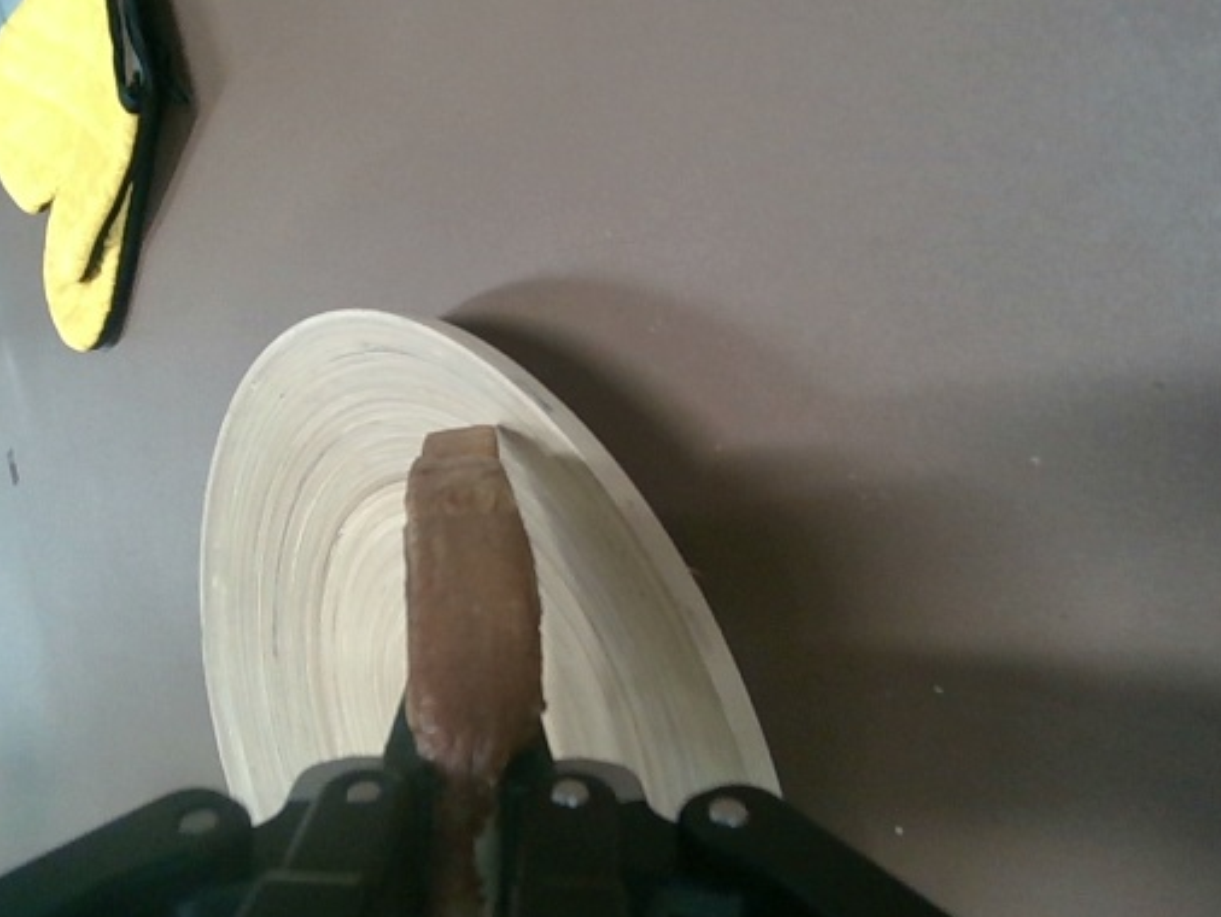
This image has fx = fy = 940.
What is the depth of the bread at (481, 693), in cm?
14.6
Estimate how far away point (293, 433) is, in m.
0.35
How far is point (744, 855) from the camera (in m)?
0.10
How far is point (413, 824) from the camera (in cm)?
12.1
